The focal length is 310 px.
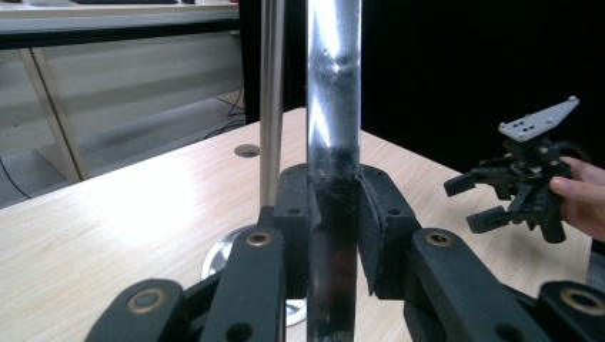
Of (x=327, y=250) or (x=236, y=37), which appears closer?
(x=327, y=250)

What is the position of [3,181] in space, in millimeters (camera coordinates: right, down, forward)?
(-1364, 47, 1403)

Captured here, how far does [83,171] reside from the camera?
1.43 meters

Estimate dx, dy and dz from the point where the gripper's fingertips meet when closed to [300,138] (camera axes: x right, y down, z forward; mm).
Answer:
(-15, -73, 520)

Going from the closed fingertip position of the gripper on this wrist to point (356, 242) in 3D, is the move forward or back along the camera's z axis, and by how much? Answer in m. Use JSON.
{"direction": "back", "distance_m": 0.018}

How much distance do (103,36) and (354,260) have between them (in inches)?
45.81

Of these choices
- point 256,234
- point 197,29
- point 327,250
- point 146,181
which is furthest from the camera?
point 197,29

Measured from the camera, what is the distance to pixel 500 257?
411mm

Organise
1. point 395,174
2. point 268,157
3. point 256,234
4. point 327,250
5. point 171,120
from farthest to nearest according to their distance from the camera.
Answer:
point 171,120 → point 395,174 → point 268,157 → point 327,250 → point 256,234

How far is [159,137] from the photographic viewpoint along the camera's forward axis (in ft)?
6.14

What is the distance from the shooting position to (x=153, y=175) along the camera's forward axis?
0.49 m

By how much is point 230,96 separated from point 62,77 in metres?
1.21

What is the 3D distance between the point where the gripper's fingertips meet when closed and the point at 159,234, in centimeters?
34.5

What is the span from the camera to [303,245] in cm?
7.8

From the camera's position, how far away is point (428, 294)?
6.3 centimetres

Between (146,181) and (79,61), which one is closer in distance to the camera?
(146,181)

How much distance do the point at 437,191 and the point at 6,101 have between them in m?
1.46

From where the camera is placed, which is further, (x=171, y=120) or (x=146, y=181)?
(x=171, y=120)

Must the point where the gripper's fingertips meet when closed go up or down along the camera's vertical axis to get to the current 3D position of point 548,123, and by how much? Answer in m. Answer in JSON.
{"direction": "up", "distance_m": 0.062}

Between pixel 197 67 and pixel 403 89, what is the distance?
3.837ft

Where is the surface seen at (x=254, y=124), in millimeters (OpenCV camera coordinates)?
(-103, -100, 665)

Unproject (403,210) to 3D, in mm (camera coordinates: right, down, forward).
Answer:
(26, 10, 79)

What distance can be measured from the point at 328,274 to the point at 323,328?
1.6cm

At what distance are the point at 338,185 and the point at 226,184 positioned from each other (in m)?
0.41

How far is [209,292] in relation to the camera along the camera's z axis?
0.07 m

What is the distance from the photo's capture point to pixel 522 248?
42.6 cm

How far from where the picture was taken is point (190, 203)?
0.45 metres
